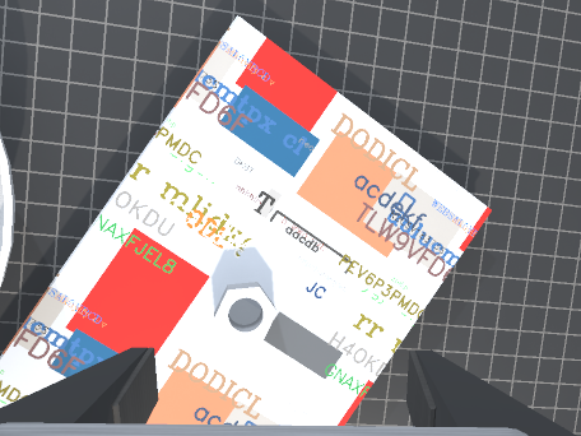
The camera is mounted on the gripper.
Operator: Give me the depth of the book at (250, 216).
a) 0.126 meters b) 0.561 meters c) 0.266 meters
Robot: c
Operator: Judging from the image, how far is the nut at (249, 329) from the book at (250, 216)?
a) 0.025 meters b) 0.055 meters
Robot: b
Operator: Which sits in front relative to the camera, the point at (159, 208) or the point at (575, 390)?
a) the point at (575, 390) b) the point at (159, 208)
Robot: b
